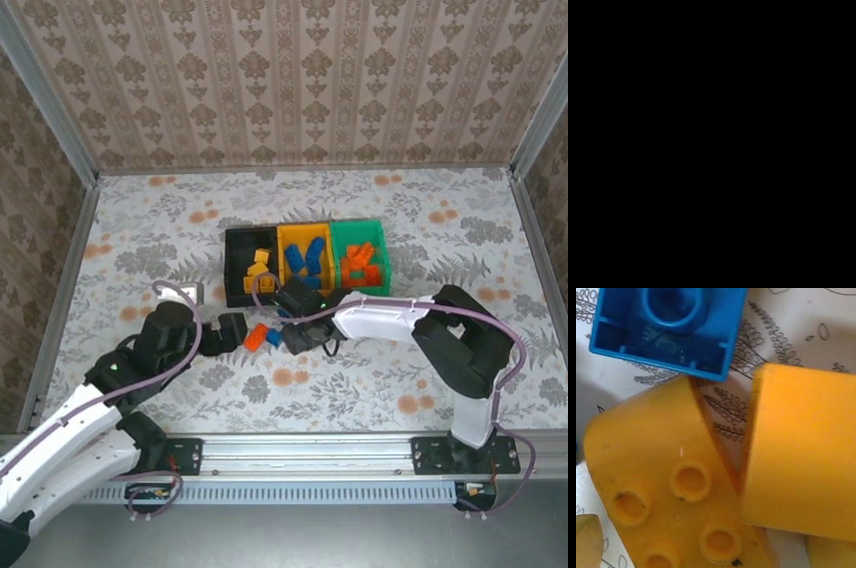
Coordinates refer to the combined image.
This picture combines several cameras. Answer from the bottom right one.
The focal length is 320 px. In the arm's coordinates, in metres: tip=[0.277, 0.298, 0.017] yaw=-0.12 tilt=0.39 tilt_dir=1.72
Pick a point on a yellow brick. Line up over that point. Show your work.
Yellow brick: pixel (674, 513)
Where the gripper would land: (704, 527)
Error right in the image ≈ -0.006 m
Error up in the image ≈ 0.010 m
Image right, in the arm's axes = (cos(yaw), sin(yaw)) = (cos(-0.12), sin(-0.12)) = (0.993, -0.120)
Image up, in the arm's axes = (-sin(yaw), cos(yaw)) = (0.120, 0.993)
Move = error right × image right + error up × image up = -0.006 × (0.993, -0.120) + 0.010 × (0.120, 0.993) = (-0.005, 0.011) m
Target = tip + move = (0.277, 0.298) + (-0.005, 0.011) = (0.272, 0.309) m
Distance to move = √((-0.005)² + 0.011²) = 0.012 m
Lined up before moving (within 0.02 m)? 0.012 < 0.02, so yes
